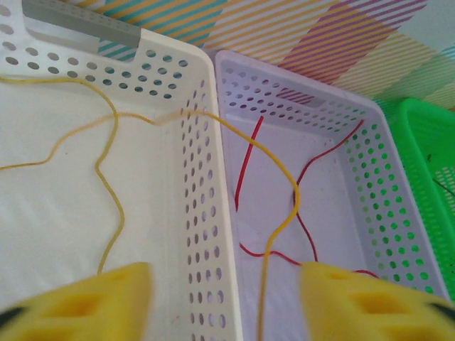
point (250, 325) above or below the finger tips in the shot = below
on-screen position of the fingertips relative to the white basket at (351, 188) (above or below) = below
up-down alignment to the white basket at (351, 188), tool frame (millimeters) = down by 122
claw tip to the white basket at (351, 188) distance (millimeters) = 350
